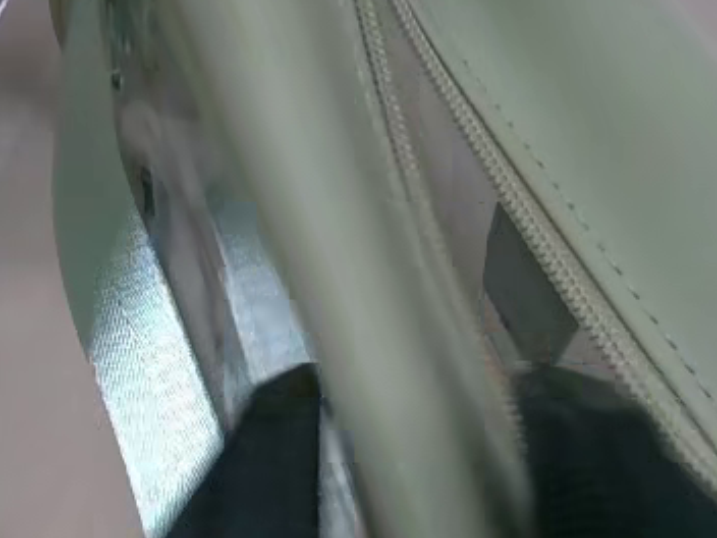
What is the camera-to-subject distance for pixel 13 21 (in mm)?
305

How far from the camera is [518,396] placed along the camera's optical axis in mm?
79

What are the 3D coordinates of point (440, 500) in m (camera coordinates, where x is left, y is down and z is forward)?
(-0.008, 0.021, 0.074)

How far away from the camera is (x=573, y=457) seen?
0.229 feet

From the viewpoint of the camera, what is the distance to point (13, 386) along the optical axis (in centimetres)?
22.5

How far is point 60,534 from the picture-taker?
20.6cm

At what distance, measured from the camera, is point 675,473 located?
69 mm

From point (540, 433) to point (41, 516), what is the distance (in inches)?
6.84

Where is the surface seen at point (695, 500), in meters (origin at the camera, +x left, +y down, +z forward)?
(-0.028, 0.019, 0.066)

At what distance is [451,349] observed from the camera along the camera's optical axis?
0.08 meters

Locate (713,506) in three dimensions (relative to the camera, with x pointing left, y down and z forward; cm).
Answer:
(-3.0, 2.0, 6.7)

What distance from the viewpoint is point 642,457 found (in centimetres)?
7.0

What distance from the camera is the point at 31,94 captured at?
0.940 feet
